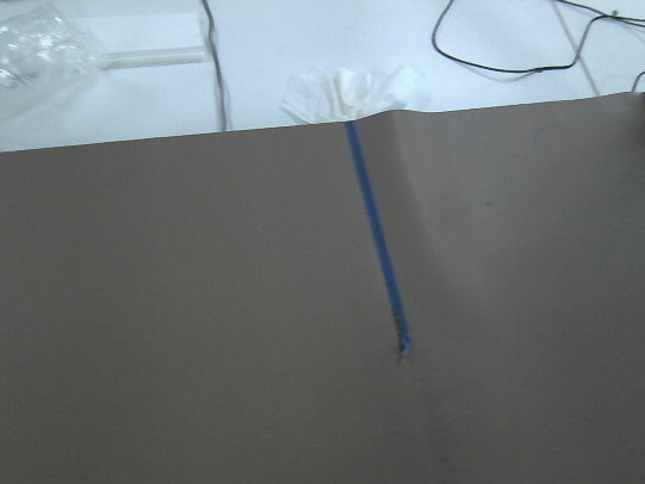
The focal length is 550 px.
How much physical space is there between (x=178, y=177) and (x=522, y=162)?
349 millimetres

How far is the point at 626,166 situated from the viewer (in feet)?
1.949

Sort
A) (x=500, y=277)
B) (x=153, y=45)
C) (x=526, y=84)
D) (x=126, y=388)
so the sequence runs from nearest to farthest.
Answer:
(x=126, y=388), (x=500, y=277), (x=153, y=45), (x=526, y=84)

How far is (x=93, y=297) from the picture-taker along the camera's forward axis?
0.458 m

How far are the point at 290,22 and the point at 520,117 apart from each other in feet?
1.130

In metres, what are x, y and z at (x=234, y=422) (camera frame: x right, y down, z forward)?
(-0.068, 0.140, 0.430)

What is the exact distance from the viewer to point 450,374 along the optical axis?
47.0 centimetres

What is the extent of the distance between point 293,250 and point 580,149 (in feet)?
1.106

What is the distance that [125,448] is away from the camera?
1.352 feet

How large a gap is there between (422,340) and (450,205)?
14.2 centimetres

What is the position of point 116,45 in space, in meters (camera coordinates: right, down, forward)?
(-0.254, -0.242, 0.697)

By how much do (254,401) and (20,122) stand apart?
1.411 feet

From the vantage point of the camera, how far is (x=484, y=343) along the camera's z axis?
19.12 inches

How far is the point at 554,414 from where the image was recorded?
466 mm

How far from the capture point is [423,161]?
1.840 feet

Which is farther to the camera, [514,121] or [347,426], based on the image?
[514,121]

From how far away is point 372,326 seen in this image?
479 mm

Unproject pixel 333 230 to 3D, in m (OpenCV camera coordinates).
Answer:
(0.010, -0.010, 0.514)

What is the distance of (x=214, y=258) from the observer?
0.487 metres

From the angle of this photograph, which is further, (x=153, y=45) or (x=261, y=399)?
(x=153, y=45)

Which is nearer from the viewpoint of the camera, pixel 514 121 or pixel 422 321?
pixel 422 321

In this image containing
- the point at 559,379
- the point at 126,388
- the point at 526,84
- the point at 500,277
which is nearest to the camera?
the point at 126,388

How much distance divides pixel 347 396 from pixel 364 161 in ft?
0.756
